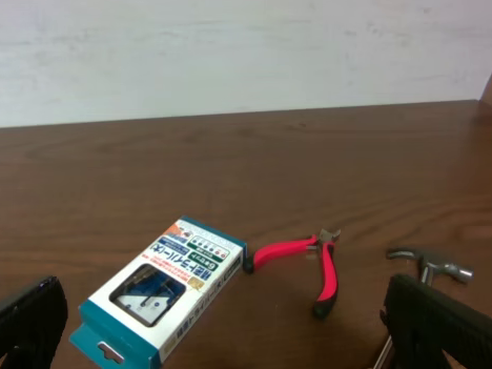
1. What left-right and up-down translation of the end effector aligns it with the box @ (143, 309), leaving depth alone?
left: 60 mm, down: 133 mm
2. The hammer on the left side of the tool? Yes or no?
no
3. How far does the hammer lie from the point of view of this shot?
303 mm
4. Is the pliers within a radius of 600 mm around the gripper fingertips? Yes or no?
yes
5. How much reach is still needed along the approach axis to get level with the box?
128 mm
